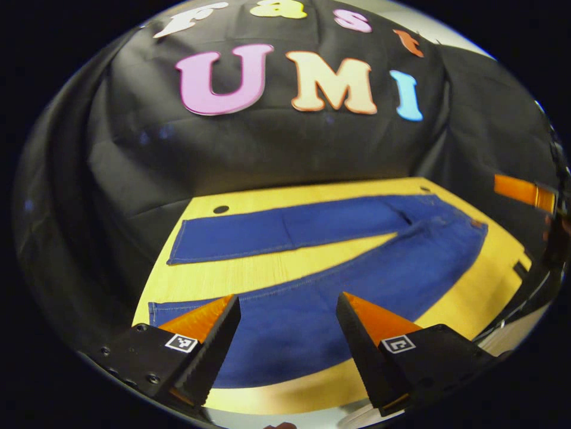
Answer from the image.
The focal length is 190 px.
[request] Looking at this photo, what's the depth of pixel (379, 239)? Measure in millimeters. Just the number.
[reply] 402
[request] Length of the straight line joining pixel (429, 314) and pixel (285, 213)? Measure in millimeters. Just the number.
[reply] 442
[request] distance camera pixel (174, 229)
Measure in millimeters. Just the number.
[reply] 486
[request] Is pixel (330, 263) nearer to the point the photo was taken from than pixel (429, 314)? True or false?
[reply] false
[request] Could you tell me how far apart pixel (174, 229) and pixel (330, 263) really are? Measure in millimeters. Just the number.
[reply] 435
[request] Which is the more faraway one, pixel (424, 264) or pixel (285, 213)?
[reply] pixel (285, 213)
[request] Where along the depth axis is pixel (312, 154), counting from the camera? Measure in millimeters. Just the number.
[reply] 636
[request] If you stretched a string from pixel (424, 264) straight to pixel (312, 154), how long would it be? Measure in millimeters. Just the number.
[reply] 524
